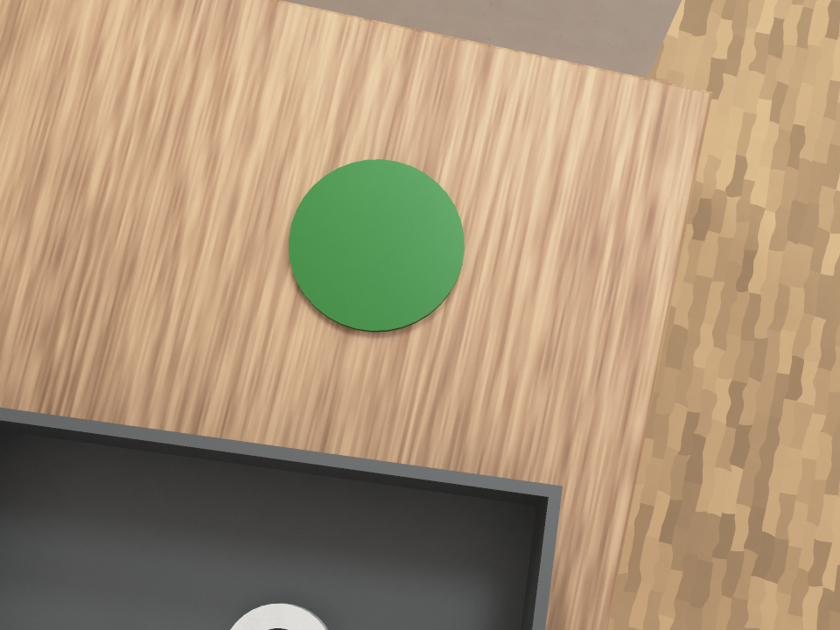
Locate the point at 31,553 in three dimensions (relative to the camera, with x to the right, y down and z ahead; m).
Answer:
(-0.196, 0.120, 0.762)

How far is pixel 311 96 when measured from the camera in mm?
809

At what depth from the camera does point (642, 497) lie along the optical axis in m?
1.519

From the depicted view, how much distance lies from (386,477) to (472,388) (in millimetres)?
87

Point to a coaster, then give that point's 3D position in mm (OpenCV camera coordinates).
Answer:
[376,245], at (-23, -36, 790)

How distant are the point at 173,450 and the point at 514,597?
186 mm

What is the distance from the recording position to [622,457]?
0.775 metres

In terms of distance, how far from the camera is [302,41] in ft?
2.673

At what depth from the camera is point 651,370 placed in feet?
2.568

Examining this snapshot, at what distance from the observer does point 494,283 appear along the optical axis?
79.1 cm

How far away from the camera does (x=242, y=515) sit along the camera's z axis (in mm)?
766

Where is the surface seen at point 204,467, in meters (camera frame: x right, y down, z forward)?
(-0.110, 0.078, 0.770)

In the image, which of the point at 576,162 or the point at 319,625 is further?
the point at 576,162

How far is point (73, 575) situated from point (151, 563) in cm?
3.9

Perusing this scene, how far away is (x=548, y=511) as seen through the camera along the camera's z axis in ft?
2.280

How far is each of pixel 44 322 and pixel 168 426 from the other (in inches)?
3.38
